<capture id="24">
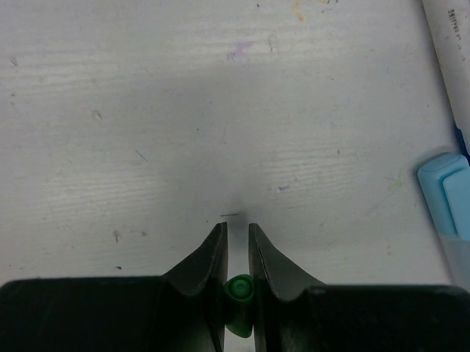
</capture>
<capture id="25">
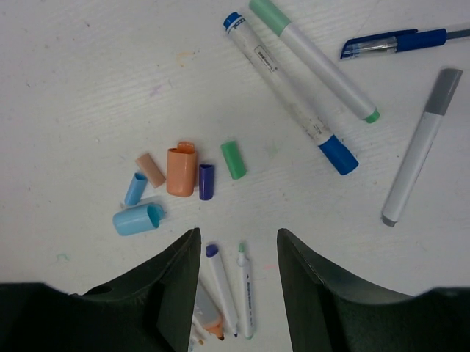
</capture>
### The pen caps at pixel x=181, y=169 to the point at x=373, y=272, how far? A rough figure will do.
About 195 millimetres

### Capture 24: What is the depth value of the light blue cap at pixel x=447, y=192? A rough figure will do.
About 142 millimetres

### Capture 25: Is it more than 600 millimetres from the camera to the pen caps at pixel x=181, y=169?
No

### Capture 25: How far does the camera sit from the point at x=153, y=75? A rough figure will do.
About 232 millimetres

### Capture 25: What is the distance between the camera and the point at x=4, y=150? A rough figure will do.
About 279 millimetres

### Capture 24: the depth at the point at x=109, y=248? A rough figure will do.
About 159 millimetres

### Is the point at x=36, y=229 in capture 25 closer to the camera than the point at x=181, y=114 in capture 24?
No

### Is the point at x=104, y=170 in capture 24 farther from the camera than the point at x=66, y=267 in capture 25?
No

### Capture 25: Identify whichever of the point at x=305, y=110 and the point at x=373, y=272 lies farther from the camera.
The point at x=373, y=272

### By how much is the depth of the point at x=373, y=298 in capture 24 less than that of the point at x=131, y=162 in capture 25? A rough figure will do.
229 millimetres

